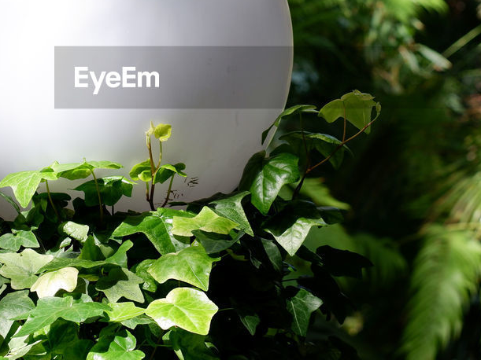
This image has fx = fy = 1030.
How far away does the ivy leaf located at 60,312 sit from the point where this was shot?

33.3 in

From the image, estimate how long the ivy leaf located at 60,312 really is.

2.9 in

